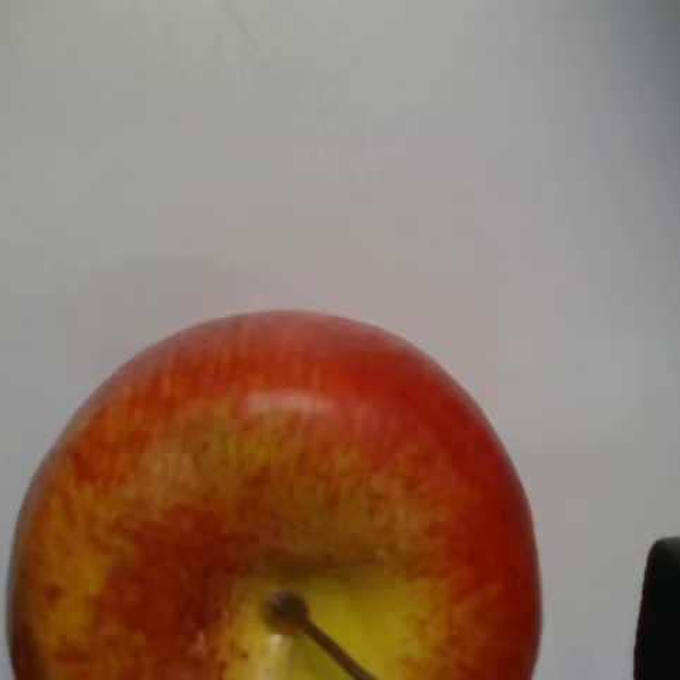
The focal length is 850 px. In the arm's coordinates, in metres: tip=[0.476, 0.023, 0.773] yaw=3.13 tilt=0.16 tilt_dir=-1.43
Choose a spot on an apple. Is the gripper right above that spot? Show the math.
Apple: pixel (272, 480)
Going straight down, the gripper lands at: (322, 565)
Error right in the picture ≈ -0.006 m
Error up in the picture ≈ 0.016 m
Picture right, in the arm's axes = (cos(yaw), sin(yaw)) = (cos(3.13), sin(3.13)) = (-1.000, 0.012)
Picture up, in the arm's axes = (-sin(yaw), cos(yaw)) = (-0.012, -1.000)
Move = error right × picture right + error up × picture up = -0.006 × (-1.000, 0.012) + 0.016 × (-0.012, -1.000) = (0.006, -0.016) m
Target = tip + move = (0.476, 0.023) + (0.006, -0.016) = (0.482, 0.007) m
Length of the move = √(0.006² + (-0.016)²) = 0.017 m
Lined up (within 0.02 m)? 0.017 < 0.02, so yes
